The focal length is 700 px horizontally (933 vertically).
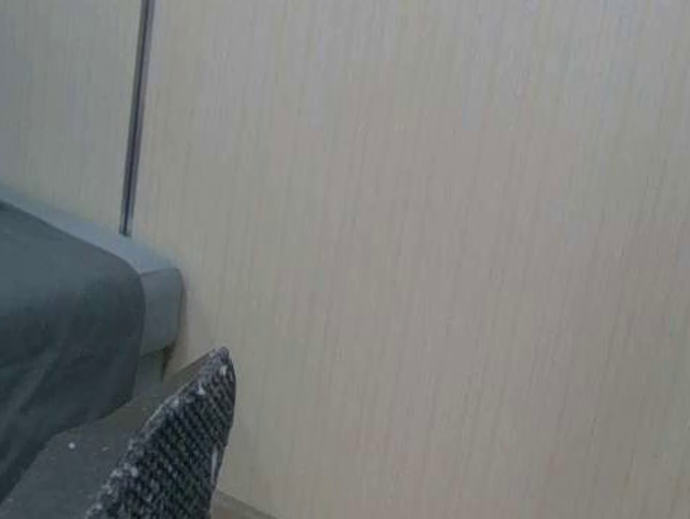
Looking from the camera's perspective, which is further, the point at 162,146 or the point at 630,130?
the point at 162,146

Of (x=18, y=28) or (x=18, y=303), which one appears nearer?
(x=18, y=303)

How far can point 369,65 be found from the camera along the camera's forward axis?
1.06 metres

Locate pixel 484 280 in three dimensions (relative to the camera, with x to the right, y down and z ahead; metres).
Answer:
(0.206, 0.023, 1.011)

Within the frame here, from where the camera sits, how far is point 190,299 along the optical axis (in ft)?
4.03

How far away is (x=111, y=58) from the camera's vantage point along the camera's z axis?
1.25 metres

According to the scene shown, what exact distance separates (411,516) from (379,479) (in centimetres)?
6.7

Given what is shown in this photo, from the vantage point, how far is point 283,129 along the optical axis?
1131 mm

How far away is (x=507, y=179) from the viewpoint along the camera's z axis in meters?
0.99

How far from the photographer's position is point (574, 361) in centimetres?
96.2

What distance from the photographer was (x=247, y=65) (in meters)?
1.15

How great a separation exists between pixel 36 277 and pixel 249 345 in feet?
1.07

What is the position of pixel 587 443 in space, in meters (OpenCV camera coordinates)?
(0.349, 0.198, 0.962)

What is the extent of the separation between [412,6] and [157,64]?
0.43 metres

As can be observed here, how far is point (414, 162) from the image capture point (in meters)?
1.04

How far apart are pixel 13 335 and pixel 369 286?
0.47 metres

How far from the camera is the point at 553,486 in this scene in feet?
3.24

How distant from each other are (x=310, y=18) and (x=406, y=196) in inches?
9.74

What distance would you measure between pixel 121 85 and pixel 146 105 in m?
0.05

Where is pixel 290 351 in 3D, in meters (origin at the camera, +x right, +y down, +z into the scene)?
(-0.082, 0.113, 1.156)
